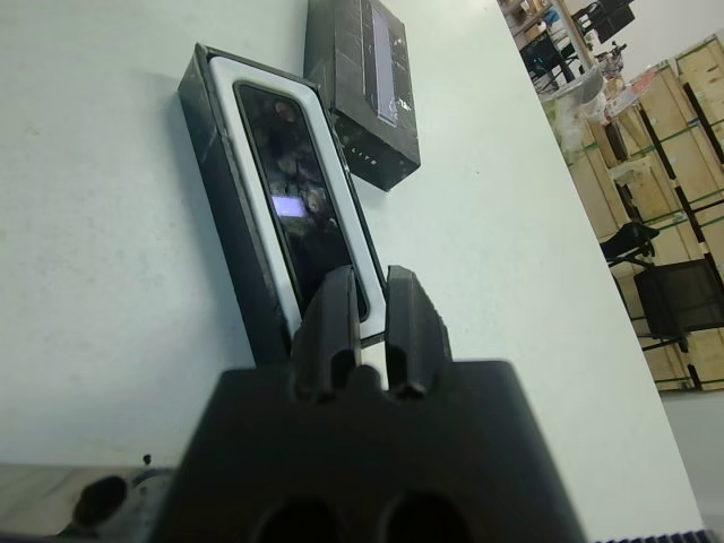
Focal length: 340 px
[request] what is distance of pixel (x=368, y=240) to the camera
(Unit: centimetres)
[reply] 13
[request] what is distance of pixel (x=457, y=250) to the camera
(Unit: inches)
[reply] 9
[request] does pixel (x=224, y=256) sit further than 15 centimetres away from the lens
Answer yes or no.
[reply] no
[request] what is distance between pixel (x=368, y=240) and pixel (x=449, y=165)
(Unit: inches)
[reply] 6
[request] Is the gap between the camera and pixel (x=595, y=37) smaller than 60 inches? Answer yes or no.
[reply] no
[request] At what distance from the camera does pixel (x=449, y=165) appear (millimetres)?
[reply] 248
